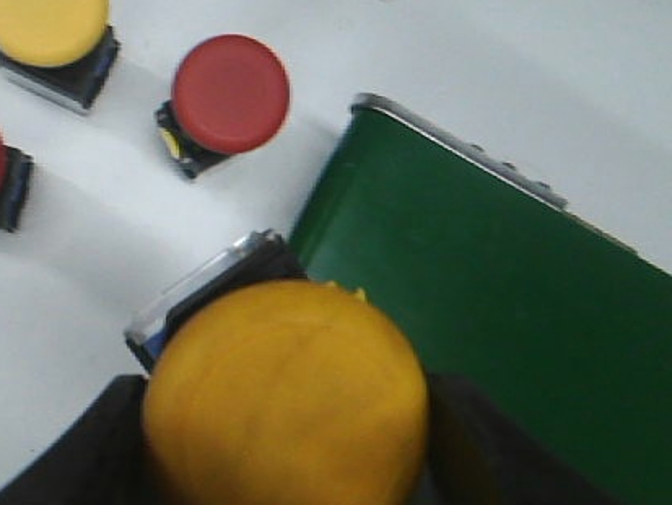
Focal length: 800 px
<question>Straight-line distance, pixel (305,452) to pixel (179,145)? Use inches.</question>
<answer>My estimate is 7.7 in.</answer>
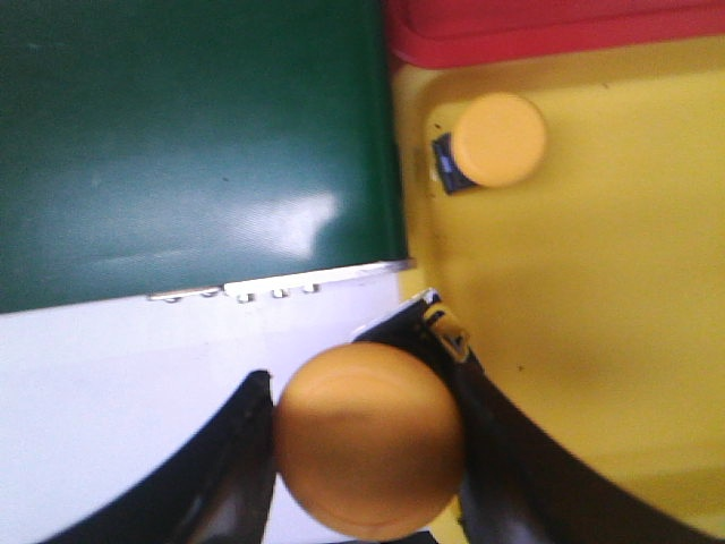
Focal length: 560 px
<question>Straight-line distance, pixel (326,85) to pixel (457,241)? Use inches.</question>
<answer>My estimate is 4.5 in.</answer>
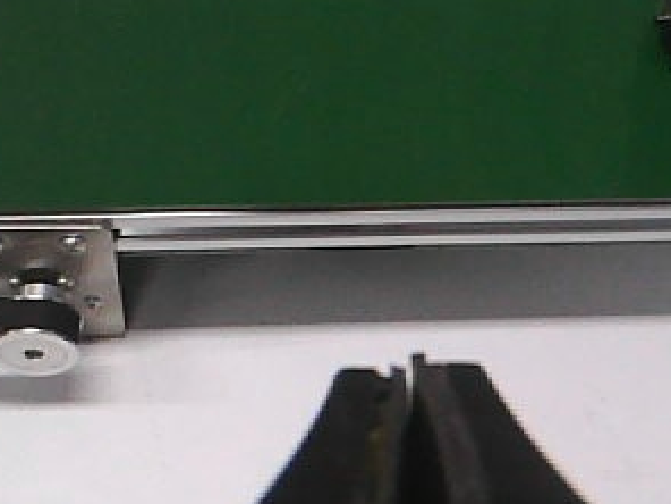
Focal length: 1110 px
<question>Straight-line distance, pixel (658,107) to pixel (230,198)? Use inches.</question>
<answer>My estimate is 6.0 in.</answer>
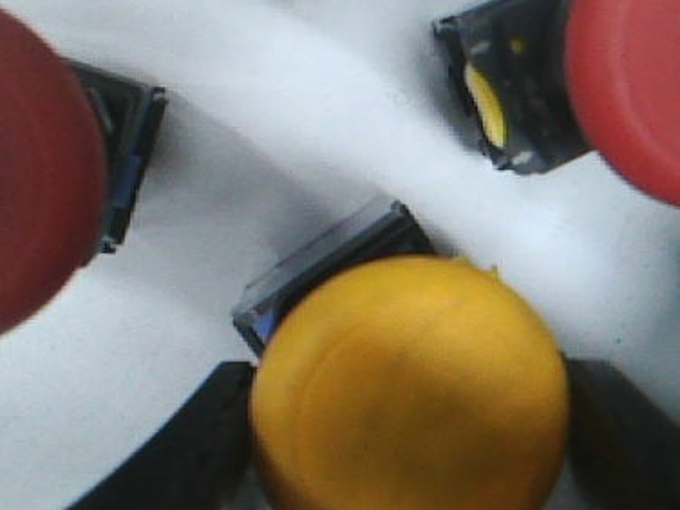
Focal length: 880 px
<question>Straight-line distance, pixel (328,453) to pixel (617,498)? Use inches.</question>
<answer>My estimate is 1.3 in.</answer>
